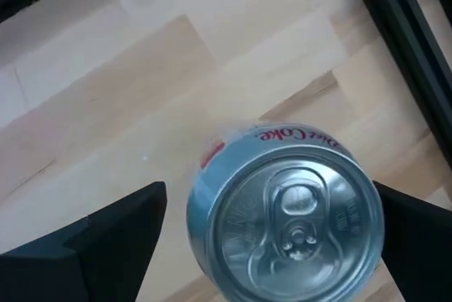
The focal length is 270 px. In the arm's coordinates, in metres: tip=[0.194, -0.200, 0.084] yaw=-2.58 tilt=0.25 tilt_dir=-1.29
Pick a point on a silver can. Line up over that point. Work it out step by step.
Silver can: pixel (286, 217)
Spot straight below the gripper: (267, 197)
Offset right in the image ≈ 0.002 m
Offset up in the image ≈ 0.001 m
Image right, in the arm's axes = (cos(yaw), sin(yaw)) = (cos(-2.58), sin(-2.58)) = (-0.846, -0.533)
Image up, in the arm's axes = (-sin(yaw), cos(yaw)) = (0.533, -0.846)
Move = offset right · image right + offset up · image up = 0.002 · (-0.846, -0.533) + 0.001 · (0.533, -0.846) = (-0.001, -0.002) m
New position = tip + move = (0.194, -0.200) + (-0.001, -0.002) = (0.193, -0.202) m
Length of the move = √((-0.001)² + (-0.002)²) = 0.002 m
Lined up before moving (within 0.02 m)? 0.002 < 0.02, so yes
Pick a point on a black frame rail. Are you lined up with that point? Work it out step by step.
Black frame rail: pixel (398, 16)
Spot straight below the gripper: (267, 197)
Offset right in the image ≈ 0.110 m
Offset up in the image ≈ 0.105 m
Image right, in the arm's axes = (cos(yaw), sin(yaw)) = (cos(-2.58), sin(-2.58)) = (-0.846, -0.533)
Image up, in the arm's axes = (-sin(yaw), cos(yaw)) = (0.533, -0.846)
Move = offset right · image right + offset up · image up = 0.110 · (-0.846, -0.533) + 0.105 · (0.533, -0.846) = (-0.037, -0.147) m
New position = tip + move = (0.194, -0.200) + (-0.037, -0.147) = (0.157, -0.347) m
Length of the move = √((-0.037)² + (-0.147)²) = 0.152 m
Lined up (within 0.02 m)? 0.152 ≥ 0.02, so no
